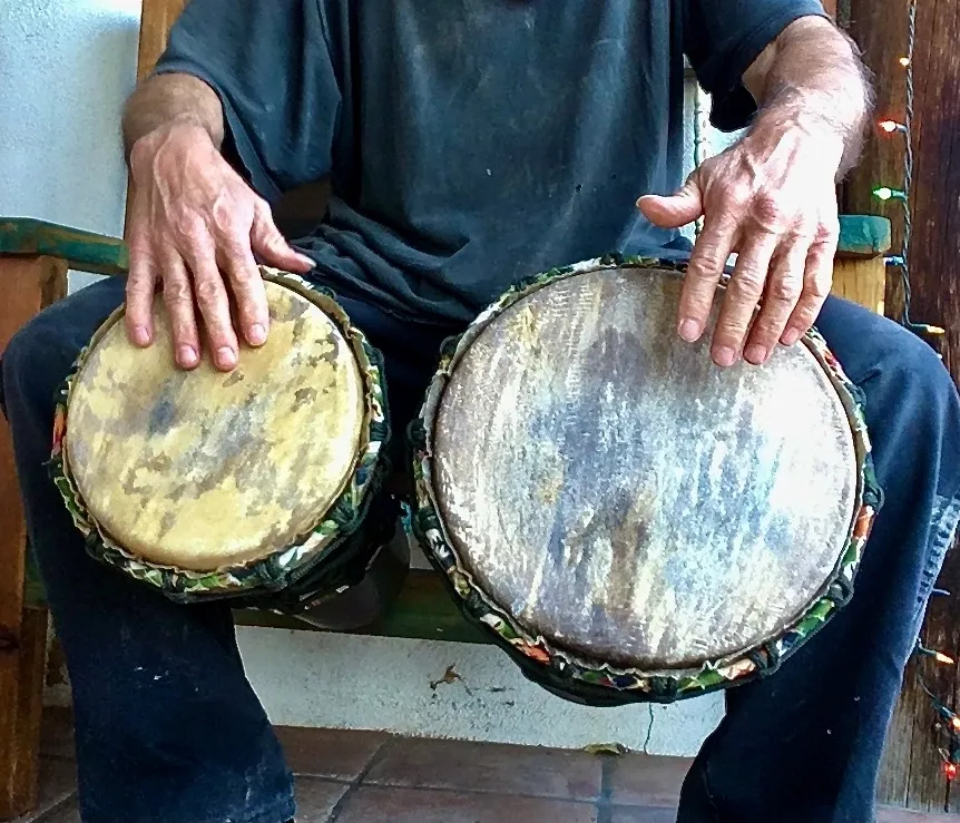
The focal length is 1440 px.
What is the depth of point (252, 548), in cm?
101.4
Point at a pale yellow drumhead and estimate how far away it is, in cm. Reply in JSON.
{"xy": [216, 440], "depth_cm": 105.4}
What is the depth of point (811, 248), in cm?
104.6
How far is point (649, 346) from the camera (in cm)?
105.5
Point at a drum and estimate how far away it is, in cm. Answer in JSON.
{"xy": [637, 489], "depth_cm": 101.7}
